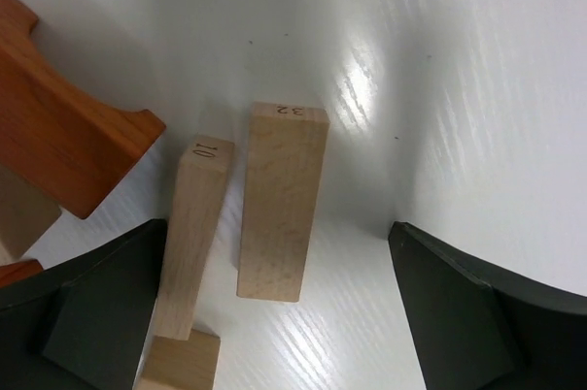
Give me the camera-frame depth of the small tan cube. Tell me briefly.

Around 6.1 in.

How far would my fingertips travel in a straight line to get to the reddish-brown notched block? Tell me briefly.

I'd put it at 3.3 in.

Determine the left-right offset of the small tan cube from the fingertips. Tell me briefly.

Around 1.6 in left.

